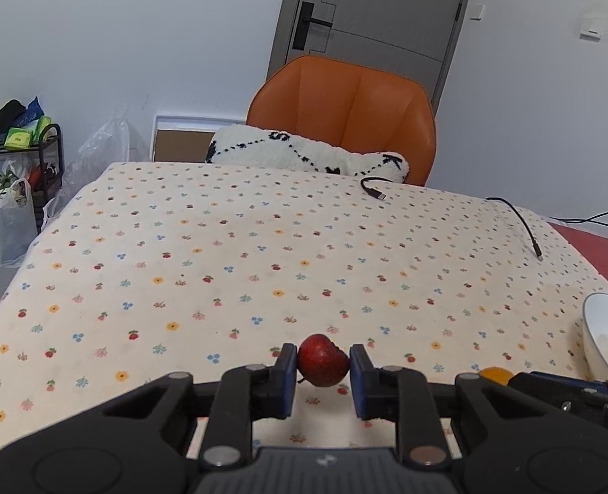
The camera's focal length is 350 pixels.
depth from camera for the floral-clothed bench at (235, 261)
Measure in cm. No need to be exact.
28 cm
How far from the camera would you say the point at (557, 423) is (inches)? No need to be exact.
2 in
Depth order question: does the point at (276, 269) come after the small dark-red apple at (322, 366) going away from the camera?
yes
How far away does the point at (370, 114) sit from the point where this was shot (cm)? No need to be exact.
87 cm
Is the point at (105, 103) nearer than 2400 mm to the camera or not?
yes
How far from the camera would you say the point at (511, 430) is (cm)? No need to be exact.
6 cm
